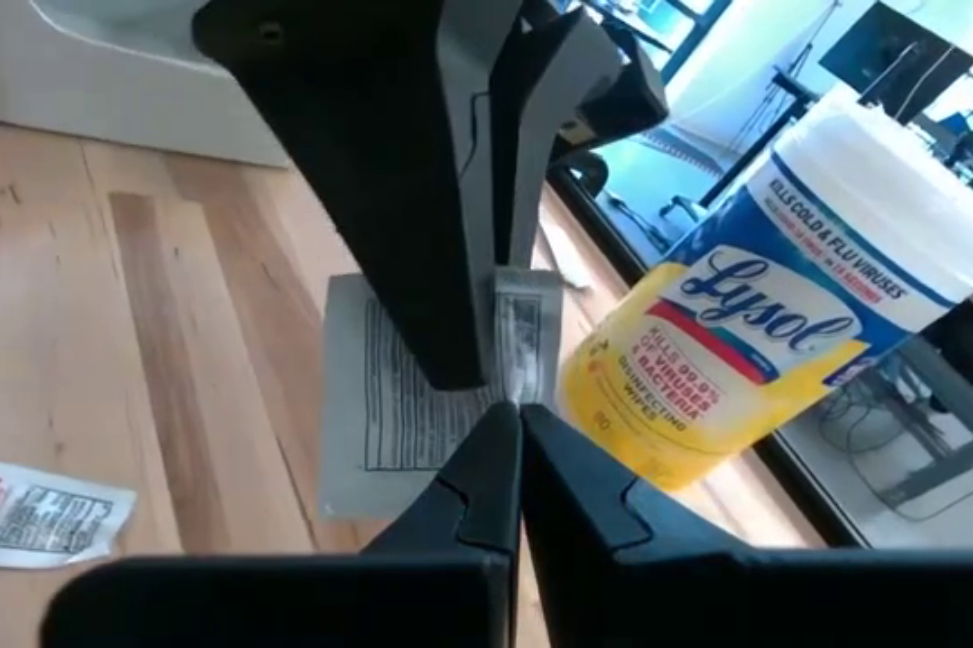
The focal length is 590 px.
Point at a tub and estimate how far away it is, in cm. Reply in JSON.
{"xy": [786, 309], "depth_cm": 25.3}
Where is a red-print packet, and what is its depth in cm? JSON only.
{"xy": [6, 506], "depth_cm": 17.8}
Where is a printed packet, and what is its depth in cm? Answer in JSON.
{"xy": [396, 425], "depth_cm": 11.3}
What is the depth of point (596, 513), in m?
0.065
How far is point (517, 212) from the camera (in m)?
0.113
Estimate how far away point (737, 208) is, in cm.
27.2
